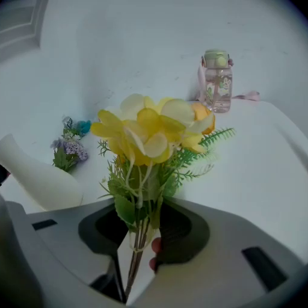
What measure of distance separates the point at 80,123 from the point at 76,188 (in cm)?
51.4

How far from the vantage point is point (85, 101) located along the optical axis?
0.458m

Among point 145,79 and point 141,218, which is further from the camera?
point 145,79

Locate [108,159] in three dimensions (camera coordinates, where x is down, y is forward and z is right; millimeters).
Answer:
(17, 240, -129)

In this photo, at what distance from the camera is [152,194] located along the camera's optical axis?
0.297 ft

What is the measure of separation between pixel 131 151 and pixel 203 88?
295 millimetres

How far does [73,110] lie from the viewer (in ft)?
1.700

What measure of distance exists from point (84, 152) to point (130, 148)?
27.8 cm

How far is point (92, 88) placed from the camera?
38.7 centimetres

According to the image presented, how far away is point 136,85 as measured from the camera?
0.361 meters

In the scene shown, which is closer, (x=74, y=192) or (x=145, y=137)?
(x=145, y=137)

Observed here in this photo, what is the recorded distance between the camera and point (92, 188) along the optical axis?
0.182m

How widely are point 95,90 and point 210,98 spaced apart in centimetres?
57.1

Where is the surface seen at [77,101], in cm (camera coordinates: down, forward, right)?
(-37.4, 46.0, -53.2)

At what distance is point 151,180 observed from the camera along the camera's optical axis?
0.091m

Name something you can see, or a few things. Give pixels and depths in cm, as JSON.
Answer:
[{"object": "pink bottle", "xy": [216, 82], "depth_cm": 18.1}]

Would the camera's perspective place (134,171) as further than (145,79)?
No

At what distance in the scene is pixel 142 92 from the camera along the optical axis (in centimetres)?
38.4
